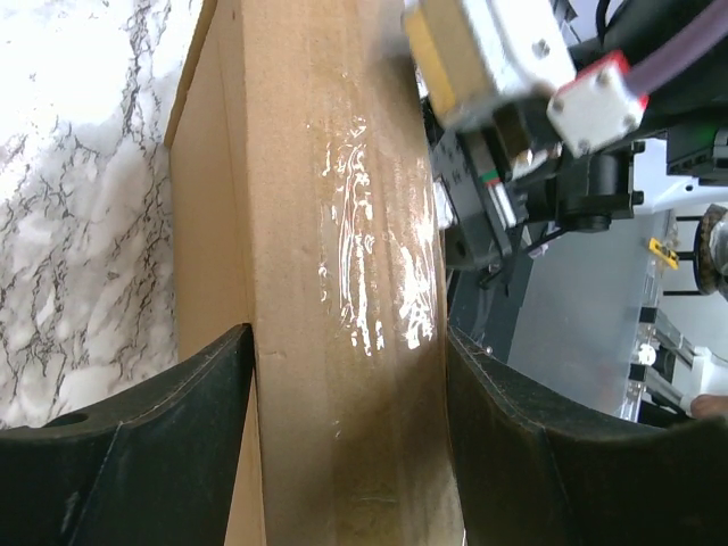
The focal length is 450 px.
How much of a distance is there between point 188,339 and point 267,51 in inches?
7.16

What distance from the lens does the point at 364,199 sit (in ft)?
0.403

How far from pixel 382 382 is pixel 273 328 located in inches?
1.28

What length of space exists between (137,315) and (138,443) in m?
0.238

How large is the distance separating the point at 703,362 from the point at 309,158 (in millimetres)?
1032

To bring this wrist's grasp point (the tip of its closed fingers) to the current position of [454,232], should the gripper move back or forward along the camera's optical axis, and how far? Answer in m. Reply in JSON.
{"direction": "forward", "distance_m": 0.047}

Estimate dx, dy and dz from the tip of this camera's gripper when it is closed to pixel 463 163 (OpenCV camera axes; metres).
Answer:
(0.046, -0.067, 0.036)

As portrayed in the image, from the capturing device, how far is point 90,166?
26.4 cm

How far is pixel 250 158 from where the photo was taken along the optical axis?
0.110 metres

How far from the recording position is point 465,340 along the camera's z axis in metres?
0.127

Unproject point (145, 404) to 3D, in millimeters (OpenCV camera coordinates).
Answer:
(-41, 23, 82)

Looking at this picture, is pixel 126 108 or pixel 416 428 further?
pixel 126 108

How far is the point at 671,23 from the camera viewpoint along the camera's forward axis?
0.180 m

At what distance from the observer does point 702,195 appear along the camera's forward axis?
0.391 m

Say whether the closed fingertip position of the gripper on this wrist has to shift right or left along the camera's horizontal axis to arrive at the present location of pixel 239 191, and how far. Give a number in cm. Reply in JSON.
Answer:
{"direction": "left", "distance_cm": 2.8}

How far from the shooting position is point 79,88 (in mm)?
259

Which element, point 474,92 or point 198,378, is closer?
point 198,378

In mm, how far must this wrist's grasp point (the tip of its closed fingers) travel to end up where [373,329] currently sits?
30

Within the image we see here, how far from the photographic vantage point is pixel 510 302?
1.796 ft

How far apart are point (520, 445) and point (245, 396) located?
0.274 feet

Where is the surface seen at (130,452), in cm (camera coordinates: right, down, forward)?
(-3.7, 2.7, 6.9)

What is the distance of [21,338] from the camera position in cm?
24.4

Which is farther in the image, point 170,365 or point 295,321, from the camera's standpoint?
point 170,365

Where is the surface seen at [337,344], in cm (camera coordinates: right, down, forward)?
(-0.8, 1.7, 11.7)

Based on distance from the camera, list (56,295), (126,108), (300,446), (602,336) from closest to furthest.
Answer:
(300,446) < (56,295) < (126,108) < (602,336)

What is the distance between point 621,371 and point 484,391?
80.8 centimetres

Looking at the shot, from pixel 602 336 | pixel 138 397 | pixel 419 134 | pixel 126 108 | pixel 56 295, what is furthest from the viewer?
pixel 602 336
